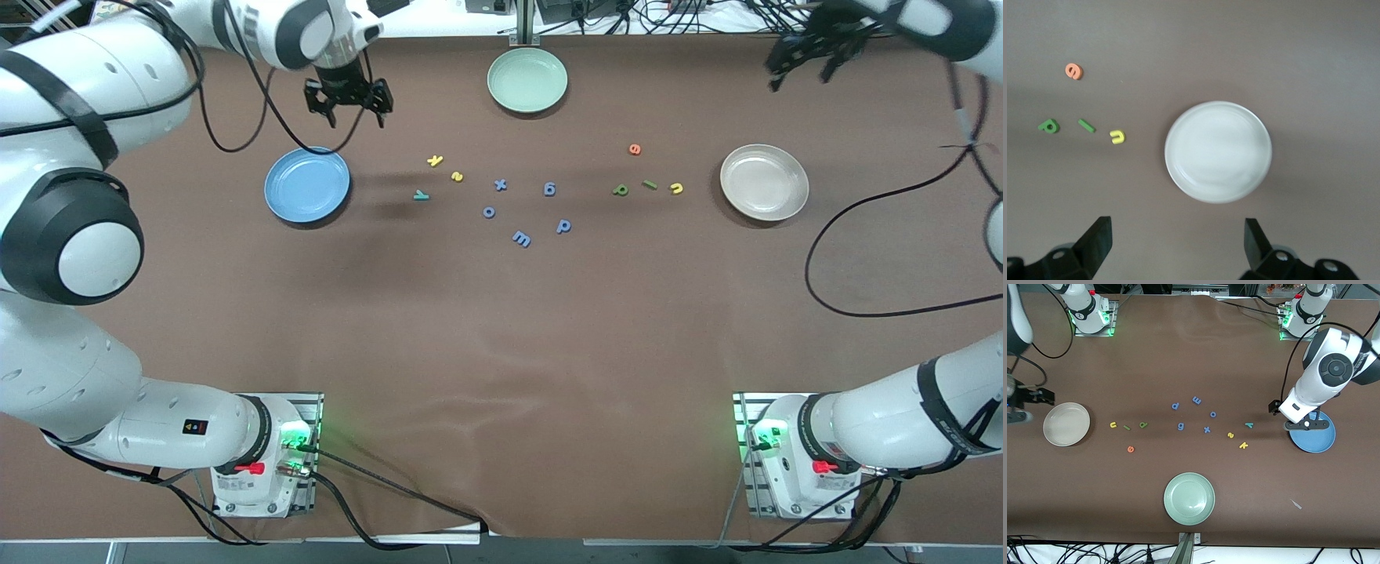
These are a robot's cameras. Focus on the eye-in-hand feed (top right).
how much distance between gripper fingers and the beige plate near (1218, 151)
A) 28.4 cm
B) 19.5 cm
A) 28.4 cm
